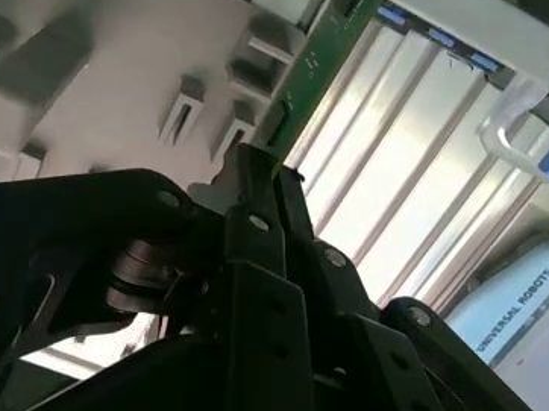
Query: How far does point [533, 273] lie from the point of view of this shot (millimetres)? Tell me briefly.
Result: The camera is separated from point [533, 273] by 428 millimetres.
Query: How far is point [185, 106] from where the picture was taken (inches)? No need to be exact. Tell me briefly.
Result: Point [185, 106] sits 14 inches from the camera.
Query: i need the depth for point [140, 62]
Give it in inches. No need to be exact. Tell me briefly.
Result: Measured from the camera, point [140, 62] is 14 inches away.
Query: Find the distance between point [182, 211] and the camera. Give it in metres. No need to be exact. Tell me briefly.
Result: Along the camera's viewing axis, point [182, 211] is 0.11 metres out.
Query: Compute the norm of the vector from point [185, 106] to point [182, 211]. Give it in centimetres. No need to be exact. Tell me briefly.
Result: The actual distance between point [185, 106] and point [182, 211] is close to 26 centimetres.
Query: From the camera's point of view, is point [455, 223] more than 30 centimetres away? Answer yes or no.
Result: yes
